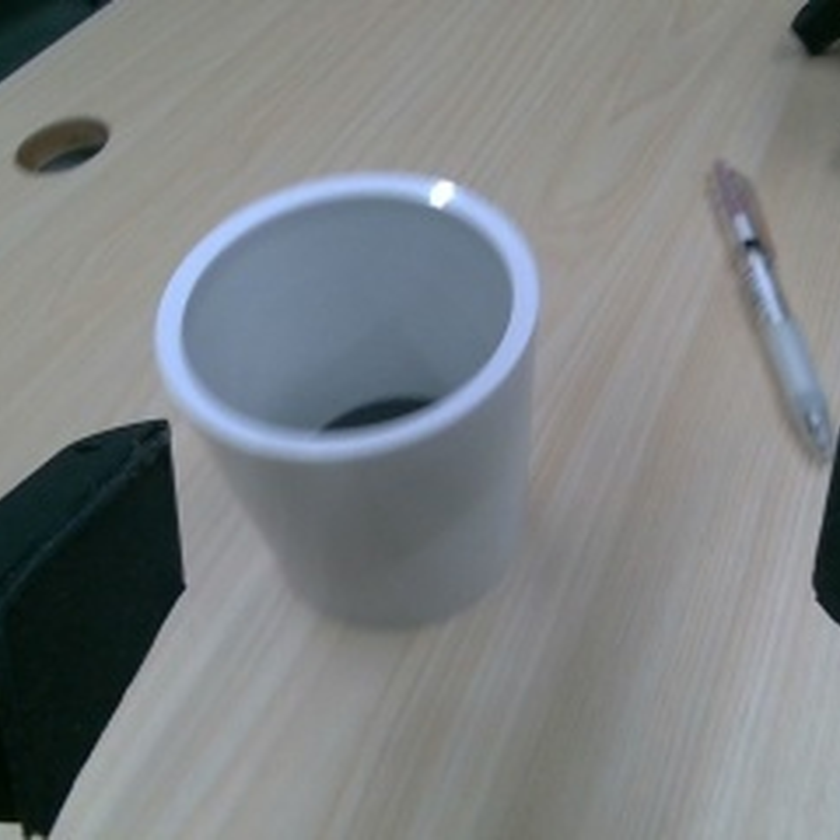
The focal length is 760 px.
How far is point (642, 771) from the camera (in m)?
0.19
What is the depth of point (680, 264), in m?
0.30
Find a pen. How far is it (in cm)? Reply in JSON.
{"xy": [736, 211], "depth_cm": 30.0}
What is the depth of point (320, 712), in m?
0.21
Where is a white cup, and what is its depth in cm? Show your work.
Position in the image: (351, 309)
Opposite edges: (329, 614), (354, 178)
Size in the image = √((354 − 329)² + (614 − 178)²) = 437 px
True size ≈ 11.9 cm
Depth = focal length × true size / size in the image = 760 × 11.9 / 437 = 20.7 cm
